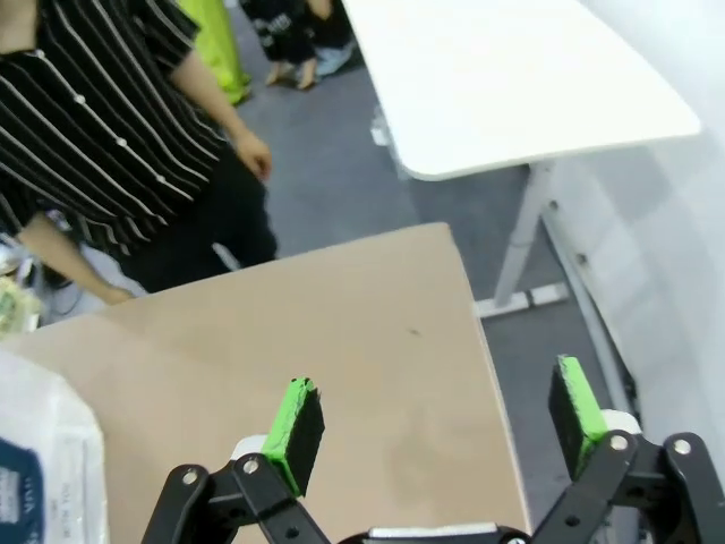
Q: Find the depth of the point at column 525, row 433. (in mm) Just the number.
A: 1241
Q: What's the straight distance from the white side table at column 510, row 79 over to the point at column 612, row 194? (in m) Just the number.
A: 0.71
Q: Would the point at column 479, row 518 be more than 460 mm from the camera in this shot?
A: No
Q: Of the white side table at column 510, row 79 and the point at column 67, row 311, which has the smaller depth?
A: white side table at column 510, row 79
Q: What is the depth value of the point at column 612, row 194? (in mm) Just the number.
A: 1145
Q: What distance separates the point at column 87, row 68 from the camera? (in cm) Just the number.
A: 43
